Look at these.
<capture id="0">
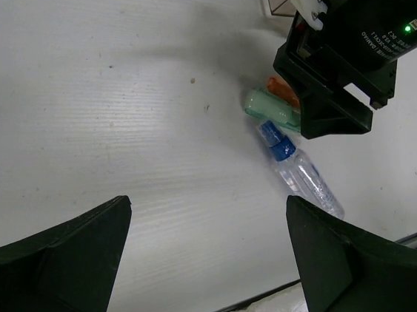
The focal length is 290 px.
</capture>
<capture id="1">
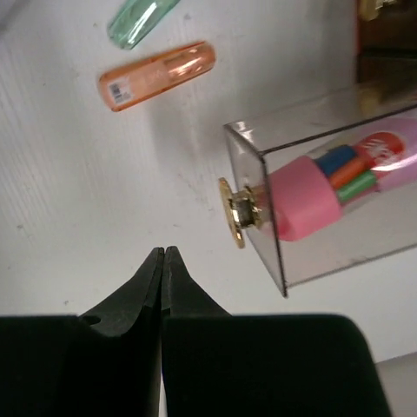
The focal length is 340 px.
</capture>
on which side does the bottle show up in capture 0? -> right
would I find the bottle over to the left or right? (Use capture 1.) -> left
